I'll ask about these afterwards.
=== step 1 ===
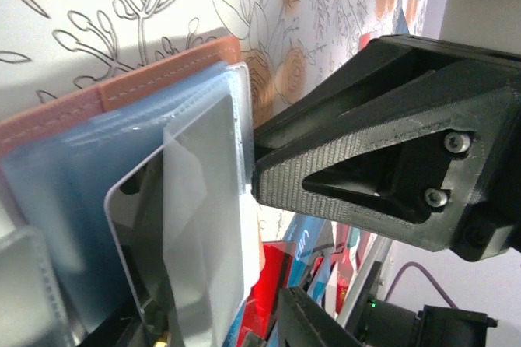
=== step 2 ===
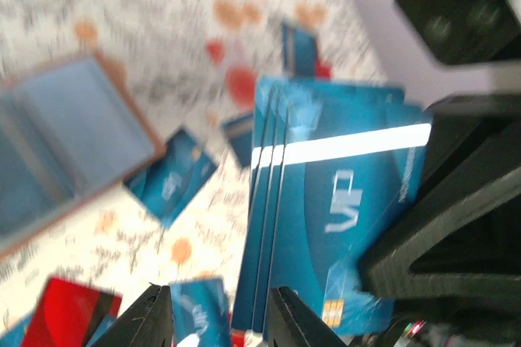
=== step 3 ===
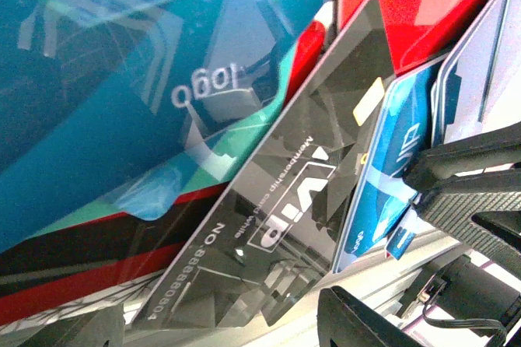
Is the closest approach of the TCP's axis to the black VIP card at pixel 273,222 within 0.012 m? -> nope
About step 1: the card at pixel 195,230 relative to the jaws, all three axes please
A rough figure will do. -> left: 0.01 m; up: 0.02 m; forward: 0.01 m
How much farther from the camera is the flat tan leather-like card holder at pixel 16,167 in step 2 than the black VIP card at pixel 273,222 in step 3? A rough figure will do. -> 0.13 m
